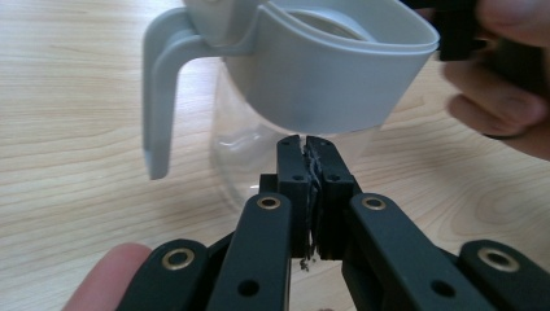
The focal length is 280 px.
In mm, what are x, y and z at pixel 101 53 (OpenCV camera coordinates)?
(-133, -78, 214)

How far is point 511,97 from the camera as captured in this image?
0.526 feet

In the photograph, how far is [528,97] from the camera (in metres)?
0.156

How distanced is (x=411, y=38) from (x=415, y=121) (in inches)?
5.67

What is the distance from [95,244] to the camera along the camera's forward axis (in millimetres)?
125

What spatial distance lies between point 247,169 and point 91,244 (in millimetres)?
88

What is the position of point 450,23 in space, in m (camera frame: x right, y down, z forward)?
(0.102, -0.077, 0.162)

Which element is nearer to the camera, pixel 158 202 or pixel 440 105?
pixel 158 202

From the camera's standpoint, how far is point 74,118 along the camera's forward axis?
168mm

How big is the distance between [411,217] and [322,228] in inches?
4.97

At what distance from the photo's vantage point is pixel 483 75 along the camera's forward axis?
173 mm

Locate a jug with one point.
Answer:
[305,83]

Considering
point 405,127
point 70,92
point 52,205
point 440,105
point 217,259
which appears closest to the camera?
point 217,259

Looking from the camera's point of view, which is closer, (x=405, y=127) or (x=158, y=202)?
(x=158, y=202)

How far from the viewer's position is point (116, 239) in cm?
12.9

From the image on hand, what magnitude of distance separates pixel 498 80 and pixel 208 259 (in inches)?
7.64

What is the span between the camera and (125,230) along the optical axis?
0.133 meters

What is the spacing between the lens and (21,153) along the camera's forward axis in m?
0.145
